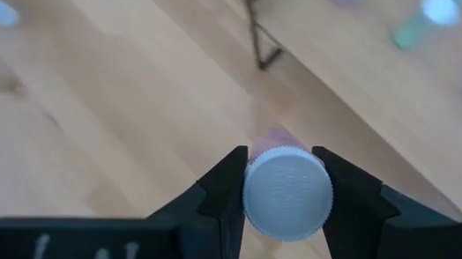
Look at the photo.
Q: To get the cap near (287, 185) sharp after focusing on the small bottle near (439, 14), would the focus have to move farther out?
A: No
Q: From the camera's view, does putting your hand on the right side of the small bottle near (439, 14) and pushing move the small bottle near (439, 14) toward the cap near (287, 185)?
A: Yes
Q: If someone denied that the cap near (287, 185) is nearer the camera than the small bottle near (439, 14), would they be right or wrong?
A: Wrong
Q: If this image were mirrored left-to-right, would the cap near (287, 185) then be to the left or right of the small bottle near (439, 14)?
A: Right
